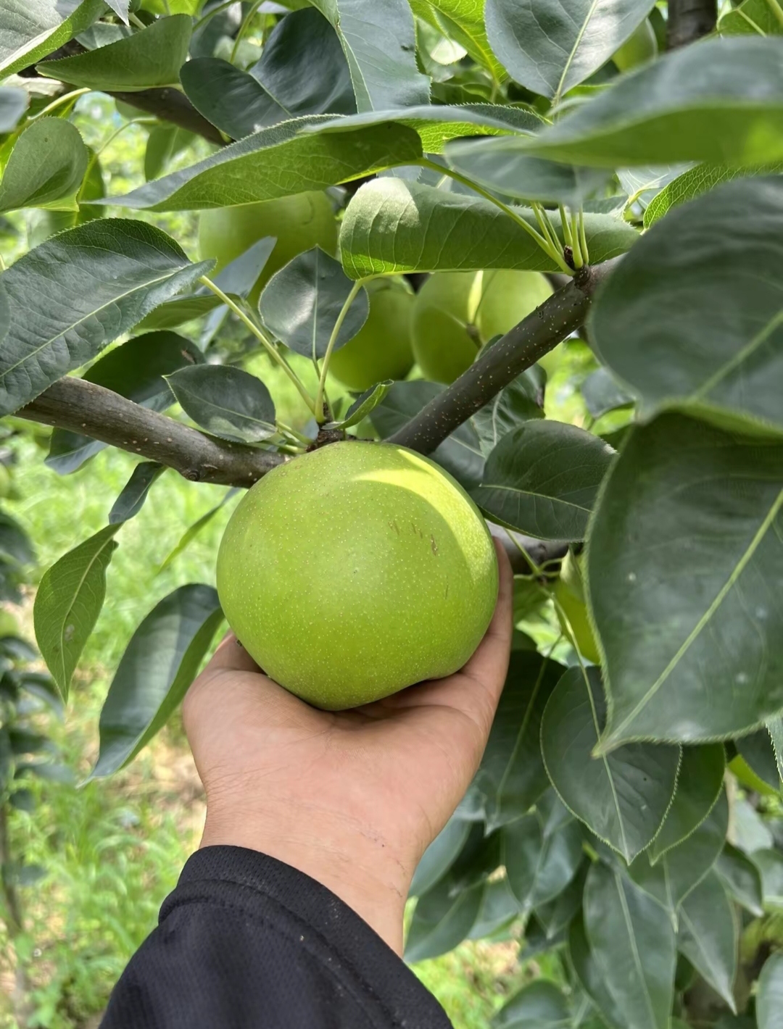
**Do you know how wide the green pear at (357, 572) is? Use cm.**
9.1 centimeters

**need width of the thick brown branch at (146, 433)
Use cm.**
1.5 centimeters

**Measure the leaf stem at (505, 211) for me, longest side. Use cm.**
5.5 centimeters

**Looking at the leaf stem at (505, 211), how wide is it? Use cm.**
0.2 centimeters

